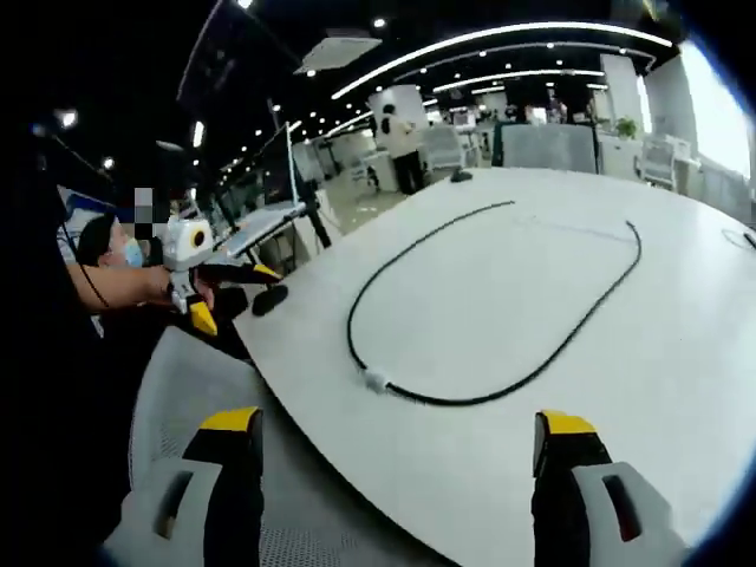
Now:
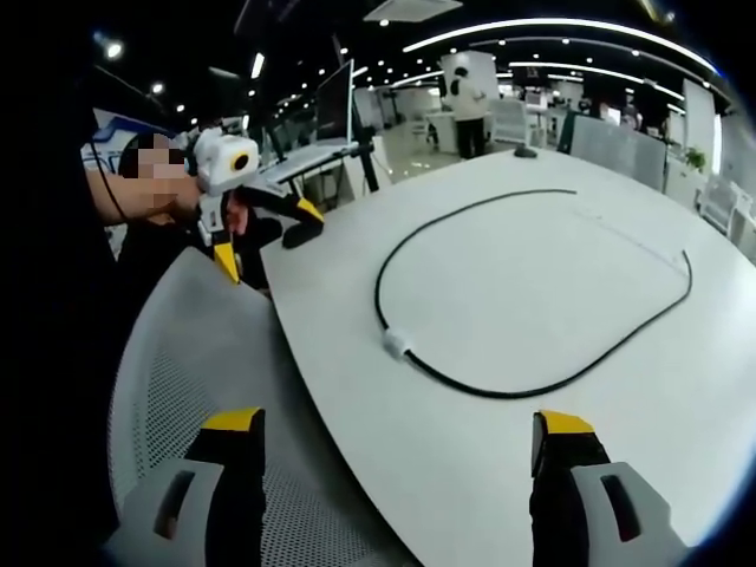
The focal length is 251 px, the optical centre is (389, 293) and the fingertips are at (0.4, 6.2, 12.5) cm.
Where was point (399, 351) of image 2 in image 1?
[381, 385]
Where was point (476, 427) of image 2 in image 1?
[460, 434]
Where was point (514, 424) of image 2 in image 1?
[497, 423]
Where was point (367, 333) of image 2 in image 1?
[348, 377]
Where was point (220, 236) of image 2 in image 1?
[194, 299]
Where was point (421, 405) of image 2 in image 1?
[405, 425]
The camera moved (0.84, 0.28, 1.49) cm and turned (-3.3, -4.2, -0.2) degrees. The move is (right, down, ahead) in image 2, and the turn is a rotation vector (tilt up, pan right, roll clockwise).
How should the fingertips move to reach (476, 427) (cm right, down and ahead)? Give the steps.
Match in image 1: (460, 434)
Lens distortion: too large to triangulate
Depth ≈ 18.3 cm
Right of the camera ≈ 7.5 cm
Down from the camera ≈ 11.4 cm
Offset = (right, down, depth) − fingertips = (7.5, 11.4, 18.3) − (0.4, 6.2, 12.5) = (7.1, 5.2, 5.8) cm
Between the fingers? no
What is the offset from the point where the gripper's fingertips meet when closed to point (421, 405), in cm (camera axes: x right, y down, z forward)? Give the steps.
Match in image 1: (405, 425)
Lens distortion: small
Without the rotation = (405, 425) rotated by (3.3, 4.2, 0.2) degrees = (422, 408)
Shift in y = 408 − 405 = 3 px, too small to triangulate
Depth ≈ 21.1 cm
Right of the camera ≈ 2.9 cm
Down from the camera ≈ 10.2 cm
Offset = (right, down, depth) − fingertips = (2.9, 10.2, 21.1) − (0.4, 6.2, 12.5) = (2.5, 4.0, 8.6) cm
Between the fingers? no
